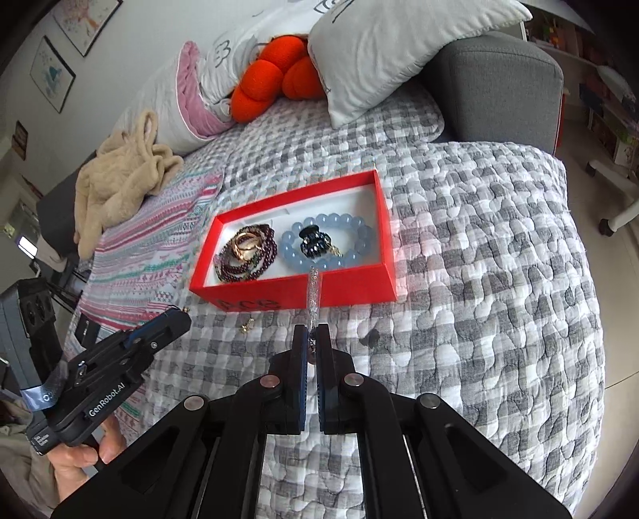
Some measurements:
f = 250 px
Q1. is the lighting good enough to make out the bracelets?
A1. yes, bright enough indoors

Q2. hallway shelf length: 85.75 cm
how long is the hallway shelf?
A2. The hallway shelf is 85.75 cm long.

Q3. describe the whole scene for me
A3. A sofa or daybed is covered with a grey and white checked quilt, and an open red-rimmed box of bracelets sits on it. Cushions, a tan fuzzy cloth and a pink striped textile are around it, with framed pictures on the wall. Black gripper jaws reach in from the bottom, and a hand is near another black device on the left.

Q4. Okay, how far behind pixel [346, 409] does the red box at [352, 286] sit? Report lengths in centimetres. Reply in plain English.
A4. Subtracting the depth of pixel [346, 409] from that of the red box at [352, 286] gives 10.2 centimeters.

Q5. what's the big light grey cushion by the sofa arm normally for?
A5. It's normally used to support your back or head when sitting or lying down.

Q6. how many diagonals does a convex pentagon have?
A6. five diagonals

